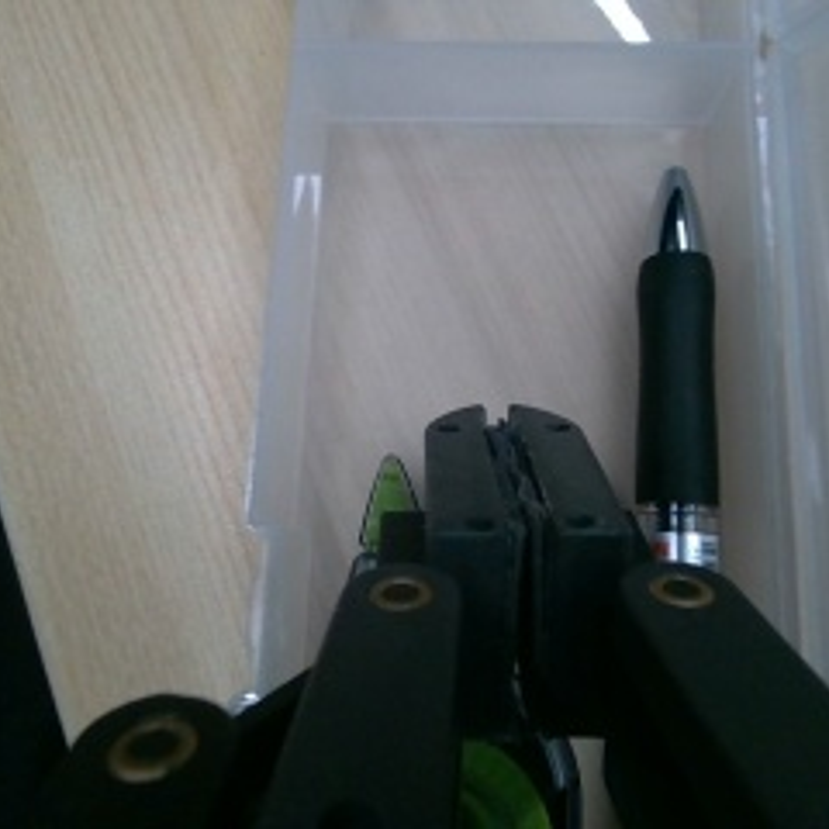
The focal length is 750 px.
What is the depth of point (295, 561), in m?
0.118
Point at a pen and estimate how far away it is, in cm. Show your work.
Location: (675, 485)
Edges: (640, 367), (713, 367)
Apparent span = 713 − 640 = 73 px
Physical span ≈ 1.1 cm
Distance = focal length × physical span ÷ apparent span = 750 × 1.1 ÷ 73 = 11.3 cm
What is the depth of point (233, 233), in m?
0.130
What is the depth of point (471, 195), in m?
0.130
